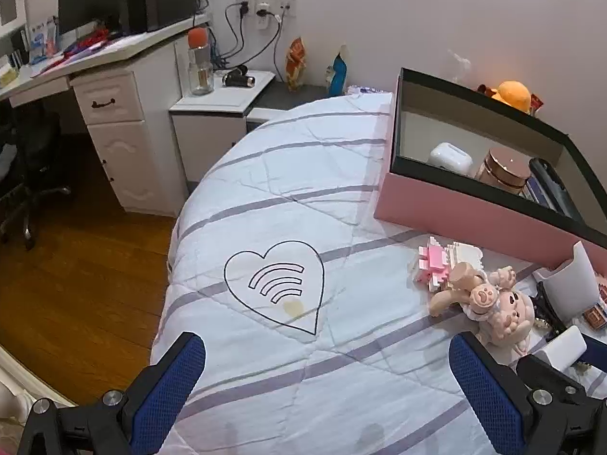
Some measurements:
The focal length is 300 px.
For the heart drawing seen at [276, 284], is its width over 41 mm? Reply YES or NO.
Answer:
YES
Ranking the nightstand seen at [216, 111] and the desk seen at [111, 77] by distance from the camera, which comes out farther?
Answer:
the nightstand
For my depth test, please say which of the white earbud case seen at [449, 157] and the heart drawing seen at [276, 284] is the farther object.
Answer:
the white earbud case
